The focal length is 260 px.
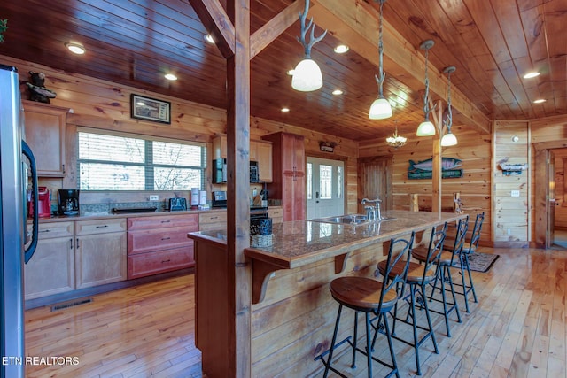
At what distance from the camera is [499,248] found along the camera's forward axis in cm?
530

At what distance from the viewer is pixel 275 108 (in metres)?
4.57

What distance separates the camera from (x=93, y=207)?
3.37 m

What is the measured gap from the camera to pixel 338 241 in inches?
57.8

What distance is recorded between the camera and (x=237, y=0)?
4.44ft

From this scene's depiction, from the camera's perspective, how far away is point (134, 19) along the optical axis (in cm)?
220

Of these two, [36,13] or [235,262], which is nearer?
[235,262]

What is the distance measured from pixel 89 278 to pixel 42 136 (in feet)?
5.40

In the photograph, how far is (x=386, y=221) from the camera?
2398mm

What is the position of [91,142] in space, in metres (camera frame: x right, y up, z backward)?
(-2.49, 0.61, -3.39)

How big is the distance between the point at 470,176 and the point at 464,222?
3.76 metres

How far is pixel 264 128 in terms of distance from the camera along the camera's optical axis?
17.1ft

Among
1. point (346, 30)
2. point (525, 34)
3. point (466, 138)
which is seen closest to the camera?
point (346, 30)

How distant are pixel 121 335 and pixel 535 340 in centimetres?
341

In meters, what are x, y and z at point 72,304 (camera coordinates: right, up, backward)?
(-2.21, -1.22, -2.74)

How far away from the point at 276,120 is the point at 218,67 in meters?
2.41

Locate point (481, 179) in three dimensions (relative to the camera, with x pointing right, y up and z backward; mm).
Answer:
(4177, 206, -5516)

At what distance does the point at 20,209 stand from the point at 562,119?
760cm

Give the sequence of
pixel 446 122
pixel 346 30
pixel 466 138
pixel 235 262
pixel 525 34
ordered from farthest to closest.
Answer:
1. pixel 466 138
2. pixel 446 122
3. pixel 525 34
4. pixel 346 30
5. pixel 235 262

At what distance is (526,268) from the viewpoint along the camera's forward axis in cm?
398

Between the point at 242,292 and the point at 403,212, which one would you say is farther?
the point at 403,212

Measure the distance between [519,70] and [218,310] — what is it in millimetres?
4192

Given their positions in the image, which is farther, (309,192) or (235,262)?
(309,192)
